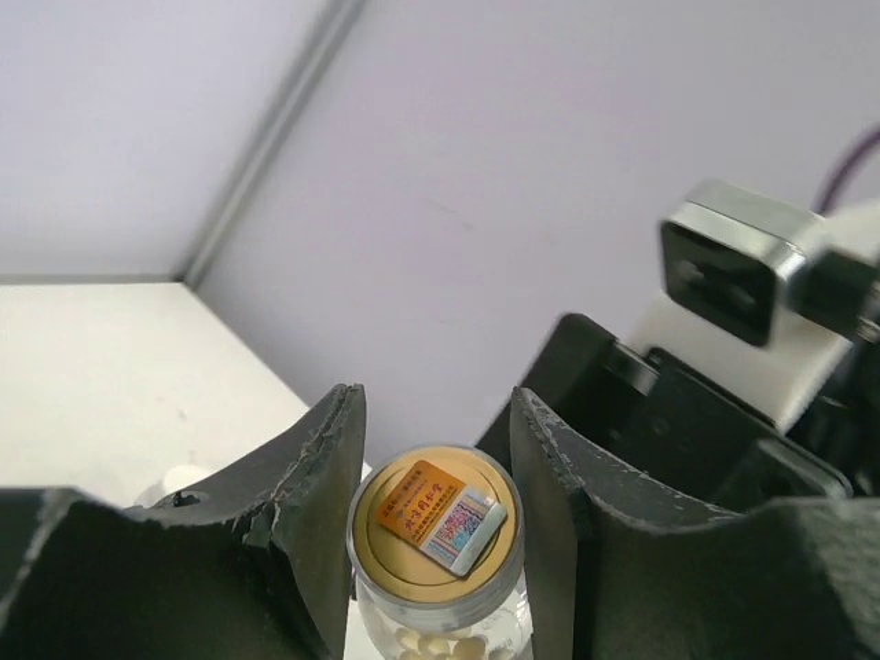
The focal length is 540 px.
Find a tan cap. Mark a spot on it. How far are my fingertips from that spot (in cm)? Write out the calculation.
Where the fingertips would meet: at (440, 400), depth: about 14.9 cm
Tan cap: at (399, 567), depth: about 11.2 cm
Forward = object depth - fingertip depth = 11.2 - 14.9 = -3.7 cm
Right of the fingertips: about -0.9 cm
Down from the fingertips: about 3.0 cm
Distance = sqrt(forward^2 + right^2 + down^2) = sqrt((-3.7)^2 + (-0.9)^2 + 3.0^2) = 4.8 cm
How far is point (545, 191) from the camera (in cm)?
58.9
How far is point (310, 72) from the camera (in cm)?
65.4
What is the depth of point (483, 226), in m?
0.62
